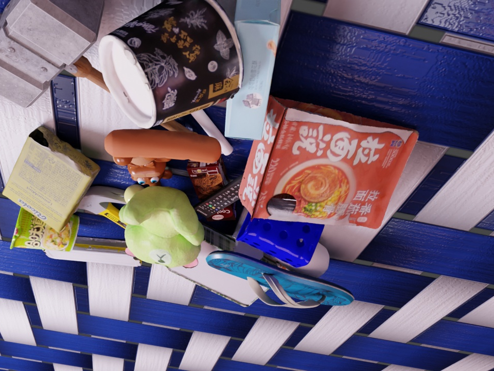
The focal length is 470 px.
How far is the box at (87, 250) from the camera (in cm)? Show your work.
Edge pixels: (44, 252), (140, 261)
True size ≈ 20.3 cm
Apparent size = √((140 - 44)² + (261 - 252)²) = 96 px
Distance = focal length · true size / apparent size = 470 · 20.3 / 96 = 99.4 cm
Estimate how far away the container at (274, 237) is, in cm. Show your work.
Edge pixels: (244, 219), (315, 248)
True size ≈ 12.8 cm
Apparent size = √((315 - 244)² + (248 - 219)²) = 77 px
Distance = focal length · true size / apparent size = 470 · 12.8 / 77 = 78.1 cm
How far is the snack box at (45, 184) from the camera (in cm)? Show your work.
Edge pixels: (70, 144), (26, 210)
True size ≈ 13.1 cm
Apparent size = √((70 - 26)² + (210 - 144)²) = 79 px
Distance = focal length · true size / apparent size = 470 · 13.1 / 79 = 77.9 cm
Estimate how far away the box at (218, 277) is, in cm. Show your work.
Edge pixels: (169, 267), (250, 305)
True size ≈ 17.6 cm
Apparent size = √((250 - 169)² + (305 - 267)²) = 89 px
Distance = focal length · true size / apparent size = 470 · 17.6 / 89 = 92.9 cm
